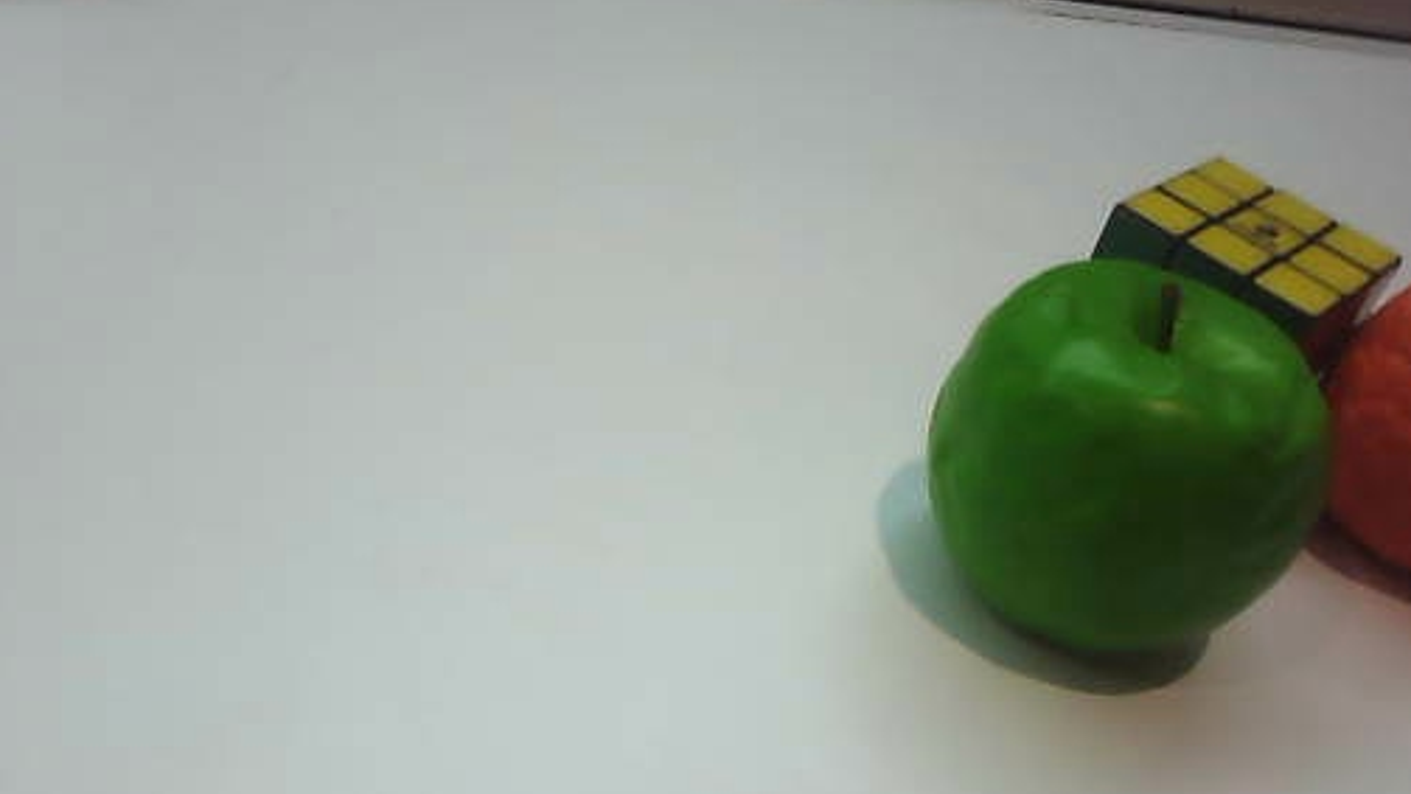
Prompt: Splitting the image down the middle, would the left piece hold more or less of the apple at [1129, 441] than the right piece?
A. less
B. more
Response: A.

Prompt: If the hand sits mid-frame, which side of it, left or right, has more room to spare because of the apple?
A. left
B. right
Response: A.

